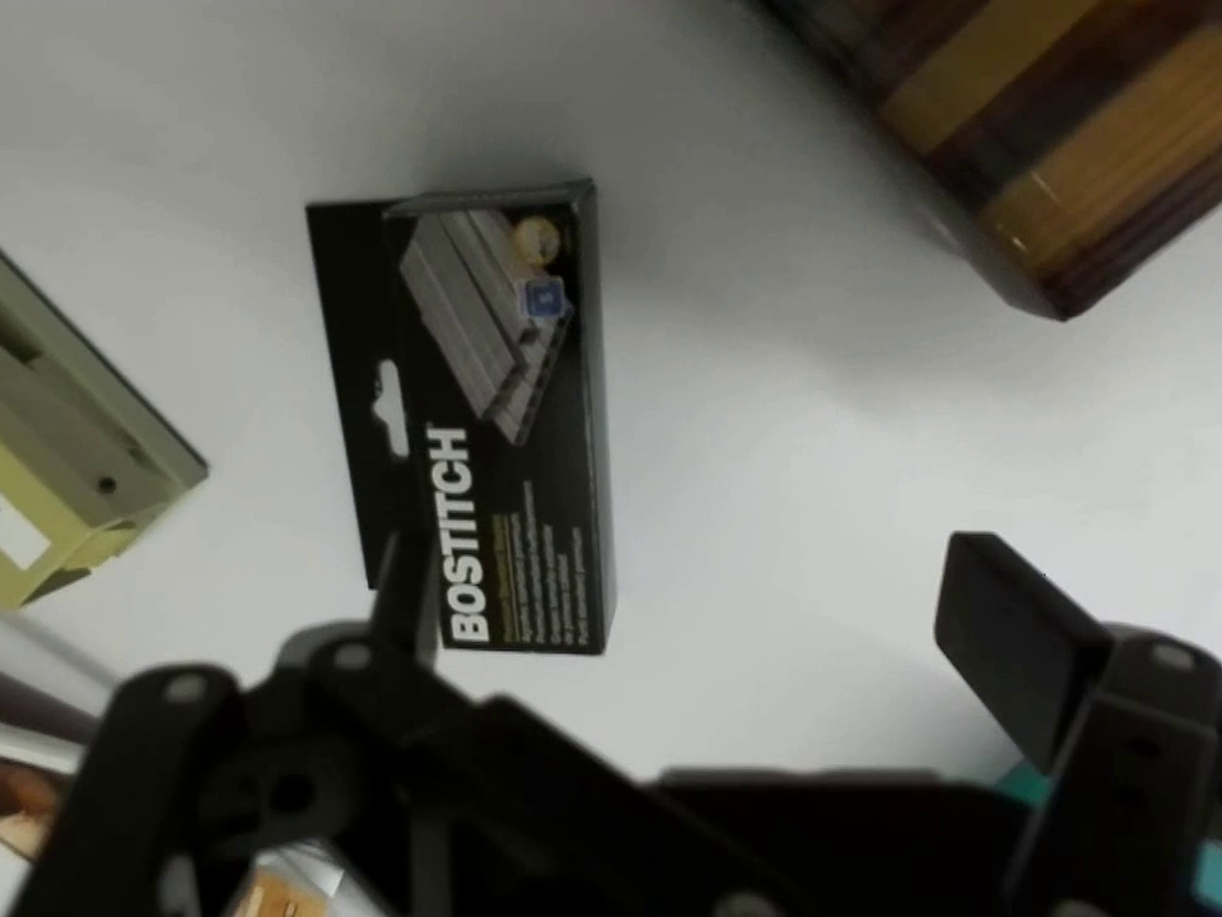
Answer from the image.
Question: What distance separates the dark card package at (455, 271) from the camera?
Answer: Estimated at 199 mm.

